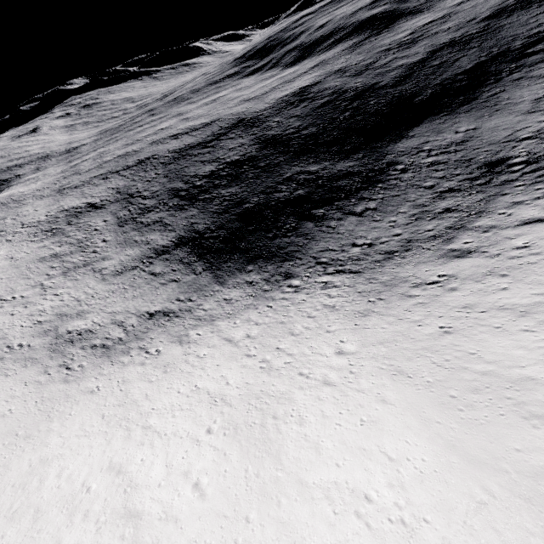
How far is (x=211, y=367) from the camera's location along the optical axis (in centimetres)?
2475

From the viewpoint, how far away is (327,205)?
39.5 m

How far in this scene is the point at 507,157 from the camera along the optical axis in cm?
3000

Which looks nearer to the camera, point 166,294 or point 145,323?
point 145,323

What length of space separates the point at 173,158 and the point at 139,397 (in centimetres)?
6136

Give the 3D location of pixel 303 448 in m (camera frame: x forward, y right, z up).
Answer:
(14.91, 1.70, -9.67)

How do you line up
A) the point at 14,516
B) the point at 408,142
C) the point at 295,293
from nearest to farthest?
the point at 14,516, the point at 295,293, the point at 408,142

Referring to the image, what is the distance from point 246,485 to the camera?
13828mm

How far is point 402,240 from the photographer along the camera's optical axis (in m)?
29.5

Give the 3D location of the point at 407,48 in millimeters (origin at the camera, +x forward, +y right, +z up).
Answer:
(61188, 30498, 50193)

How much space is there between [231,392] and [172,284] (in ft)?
70.2

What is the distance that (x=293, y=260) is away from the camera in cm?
3522

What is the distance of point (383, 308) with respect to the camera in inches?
942

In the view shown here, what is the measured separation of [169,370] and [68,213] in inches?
2069

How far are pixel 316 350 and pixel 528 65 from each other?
51.0m

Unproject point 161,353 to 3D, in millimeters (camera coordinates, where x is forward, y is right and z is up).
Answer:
(28906, -11698, -8627)

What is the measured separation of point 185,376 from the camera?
81.4ft

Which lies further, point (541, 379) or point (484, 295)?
point (484, 295)

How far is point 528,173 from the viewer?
2708cm

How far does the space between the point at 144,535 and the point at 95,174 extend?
86.9 m

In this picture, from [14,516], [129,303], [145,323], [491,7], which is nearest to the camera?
[14,516]

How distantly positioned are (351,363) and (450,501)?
9588 mm

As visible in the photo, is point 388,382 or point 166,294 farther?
point 166,294
